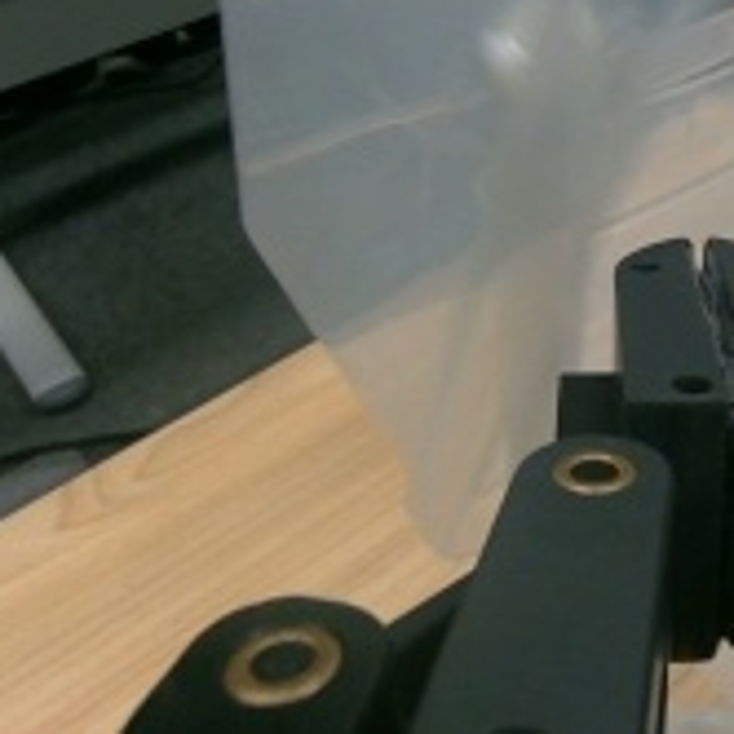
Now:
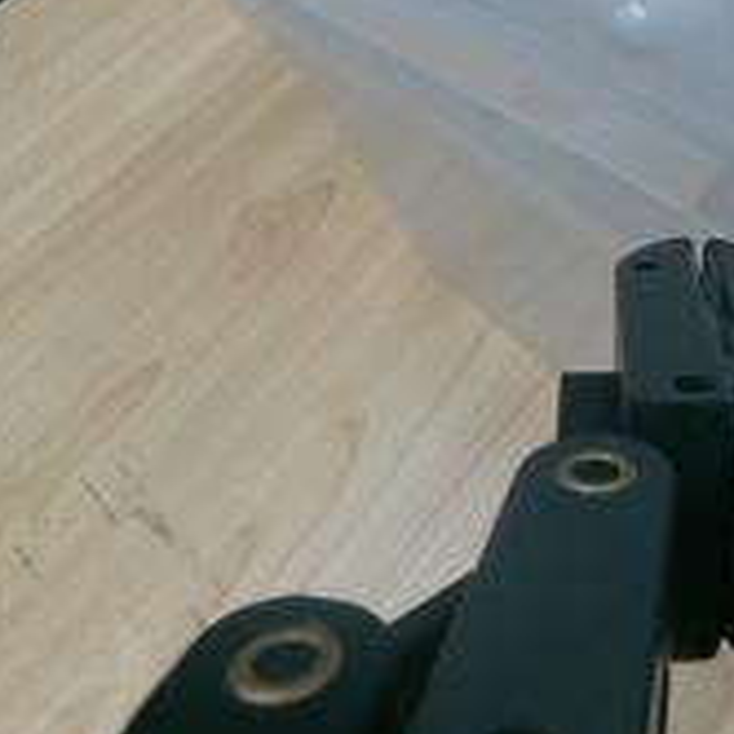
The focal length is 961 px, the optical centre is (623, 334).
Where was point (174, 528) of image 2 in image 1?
out of view
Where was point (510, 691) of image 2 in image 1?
on the gripper
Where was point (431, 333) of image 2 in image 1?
out of view
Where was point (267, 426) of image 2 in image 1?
out of view
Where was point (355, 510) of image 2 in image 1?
out of view
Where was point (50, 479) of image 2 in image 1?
out of view
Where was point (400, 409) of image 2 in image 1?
out of view
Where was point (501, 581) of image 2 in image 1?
on the gripper
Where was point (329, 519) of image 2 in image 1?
out of view
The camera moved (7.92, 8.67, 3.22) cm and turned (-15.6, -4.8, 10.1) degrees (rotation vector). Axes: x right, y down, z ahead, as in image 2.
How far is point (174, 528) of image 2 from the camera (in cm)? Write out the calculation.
In image 1: out of view, so can't triangulate
Depth ≈ 22.1 cm
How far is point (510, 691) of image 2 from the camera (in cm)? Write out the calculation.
In image 1: it moves with the camera, so can't triangulate
Depth ≈ 5.6 cm
